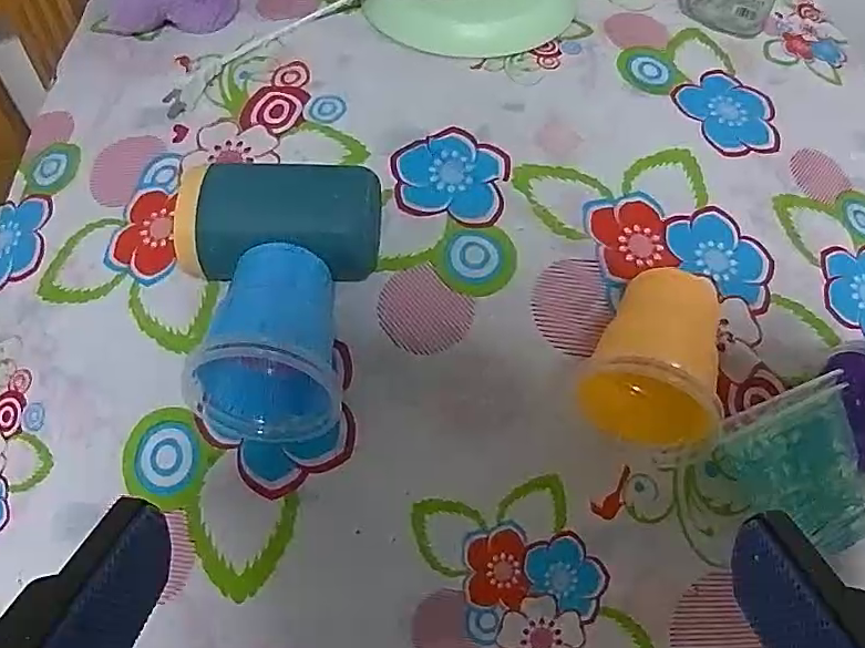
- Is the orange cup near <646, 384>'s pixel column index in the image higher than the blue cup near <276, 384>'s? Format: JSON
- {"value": "yes"}
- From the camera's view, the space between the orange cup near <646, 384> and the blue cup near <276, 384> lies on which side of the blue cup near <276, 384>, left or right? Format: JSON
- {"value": "right"}
